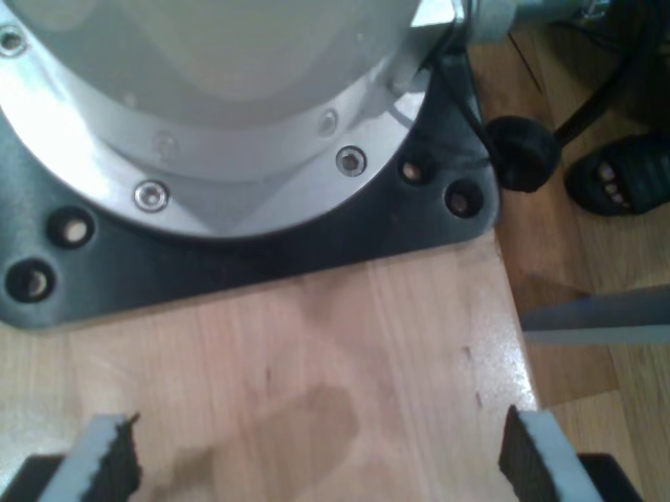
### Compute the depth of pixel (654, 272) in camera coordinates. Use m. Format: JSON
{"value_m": 1.089}

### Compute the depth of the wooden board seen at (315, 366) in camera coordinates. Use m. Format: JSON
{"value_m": 0.186}

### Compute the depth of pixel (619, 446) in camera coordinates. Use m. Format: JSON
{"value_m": 1.014}

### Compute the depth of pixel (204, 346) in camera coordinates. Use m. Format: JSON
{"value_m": 0.182}

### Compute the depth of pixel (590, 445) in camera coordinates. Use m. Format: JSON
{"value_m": 1.008}

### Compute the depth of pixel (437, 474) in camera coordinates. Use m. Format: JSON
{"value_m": 0.189}

